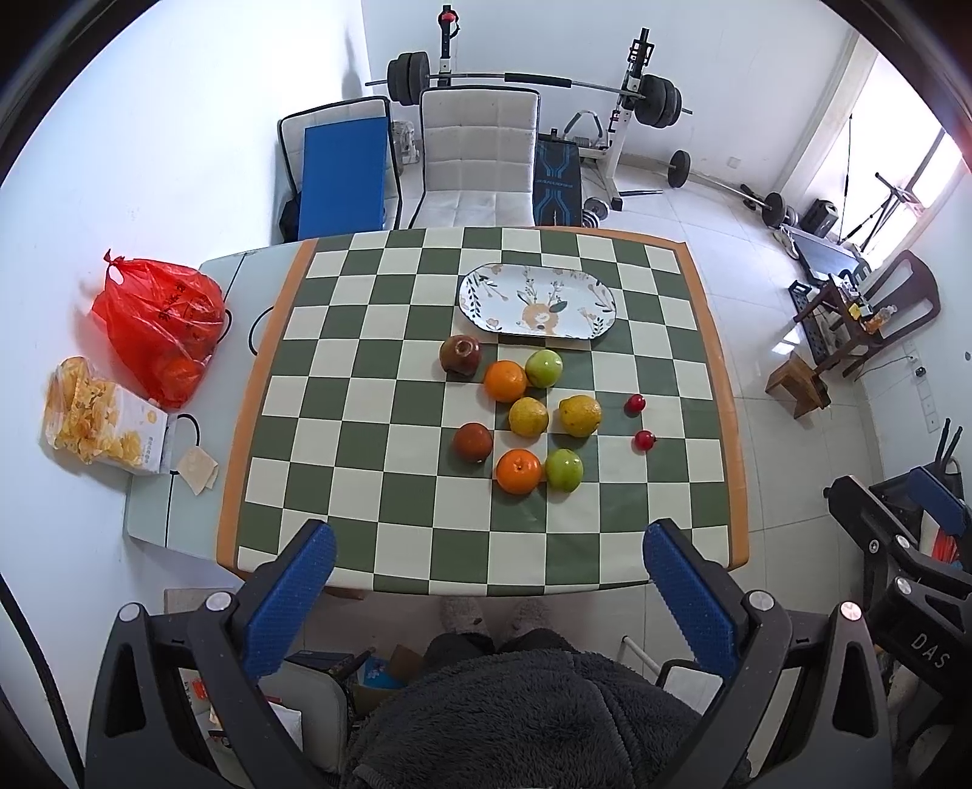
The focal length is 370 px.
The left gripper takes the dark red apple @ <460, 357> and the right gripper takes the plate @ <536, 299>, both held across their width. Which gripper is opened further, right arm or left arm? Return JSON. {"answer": "right arm"}
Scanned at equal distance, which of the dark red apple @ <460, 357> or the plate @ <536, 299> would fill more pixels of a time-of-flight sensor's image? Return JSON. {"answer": "the plate"}
